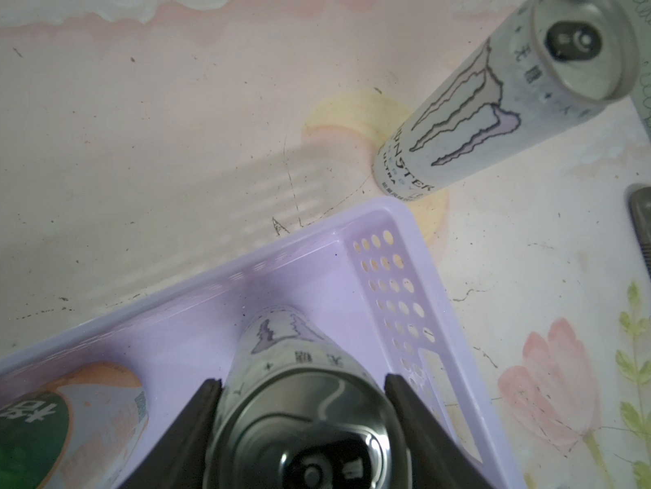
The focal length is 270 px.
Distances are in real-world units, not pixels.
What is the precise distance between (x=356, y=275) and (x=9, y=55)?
0.31m

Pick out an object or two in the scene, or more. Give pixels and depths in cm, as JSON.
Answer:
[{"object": "basket", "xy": [393, 288], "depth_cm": 19.0}, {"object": "slim can", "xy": [305, 398], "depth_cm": 7.0}]

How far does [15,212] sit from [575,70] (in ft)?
1.09

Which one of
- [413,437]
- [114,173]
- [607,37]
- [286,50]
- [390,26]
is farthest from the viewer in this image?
[390,26]

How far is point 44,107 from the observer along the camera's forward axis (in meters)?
0.19

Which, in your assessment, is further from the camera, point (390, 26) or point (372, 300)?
point (390, 26)

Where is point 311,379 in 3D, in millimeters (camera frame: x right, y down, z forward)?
(-4, 33, 72)

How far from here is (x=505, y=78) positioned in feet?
0.41

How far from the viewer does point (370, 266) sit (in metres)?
0.21

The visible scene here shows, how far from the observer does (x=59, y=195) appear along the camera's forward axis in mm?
185

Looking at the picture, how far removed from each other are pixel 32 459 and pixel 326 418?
0.377ft

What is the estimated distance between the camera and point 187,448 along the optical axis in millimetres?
59

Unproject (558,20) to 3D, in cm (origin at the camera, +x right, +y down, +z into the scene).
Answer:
(9.5, -8.6, 12.0)

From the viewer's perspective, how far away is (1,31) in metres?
0.18

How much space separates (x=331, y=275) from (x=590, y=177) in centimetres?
31.0

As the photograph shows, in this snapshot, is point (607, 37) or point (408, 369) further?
point (408, 369)

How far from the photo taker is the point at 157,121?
208 mm

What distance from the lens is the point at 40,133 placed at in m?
0.18
